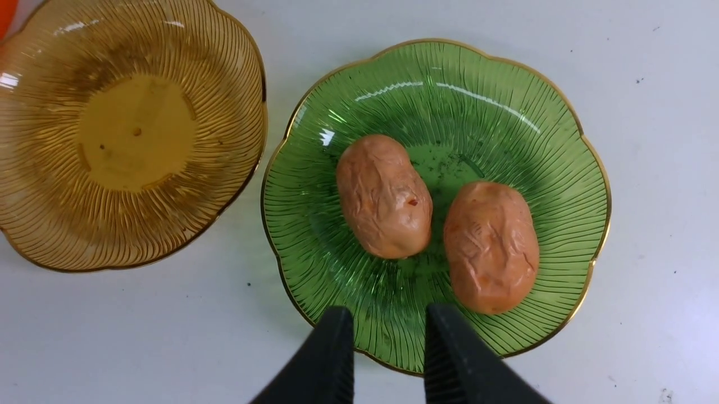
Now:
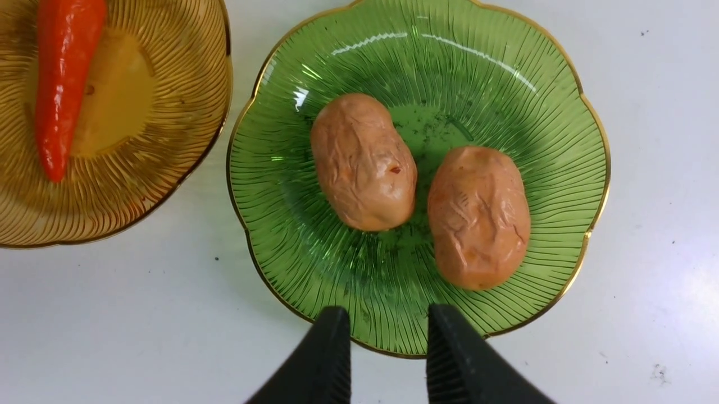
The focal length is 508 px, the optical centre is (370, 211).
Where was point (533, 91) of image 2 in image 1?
[538, 132]
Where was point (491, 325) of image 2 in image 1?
[504, 347]
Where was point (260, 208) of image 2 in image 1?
[290, 237]
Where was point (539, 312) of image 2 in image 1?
[549, 335]
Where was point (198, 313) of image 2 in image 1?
[230, 336]
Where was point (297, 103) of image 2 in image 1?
[324, 143]
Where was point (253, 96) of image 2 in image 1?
[285, 138]
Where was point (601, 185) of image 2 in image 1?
[603, 217]
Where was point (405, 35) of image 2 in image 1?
[421, 83]
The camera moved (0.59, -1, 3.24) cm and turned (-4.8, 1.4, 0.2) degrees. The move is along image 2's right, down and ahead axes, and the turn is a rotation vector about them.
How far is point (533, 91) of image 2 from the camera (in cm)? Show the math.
In image 1: (538, 132)
Lens distortion: small
Corrected for the turn = (538, 132) rotated by (4.8, -1.4, -0.2) degrees = (527, 88)
Disparity in x = 527 − 533 = -6 px, too small to triangulate
Depth by eye ≈ 36.2 cm
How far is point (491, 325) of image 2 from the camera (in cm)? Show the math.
In image 1: (504, 347)
Lens distortion: small
Corrected for the turn = (504, 347) rotated by (4.8, -1.4, -0.2) degrees = (489, 301)
Disparity in y = 301 − 325 = -24 px
Pixels from centre = 301 − 211 = 90 px
Depth = (focal length × move down − pixels from centre × move ahead) / disparity = (508 × (-1) − 90 × 3.24) / (-24) = (-508 − 291.6) / (-24) = -799.6 / (-24) = 33.3 cm
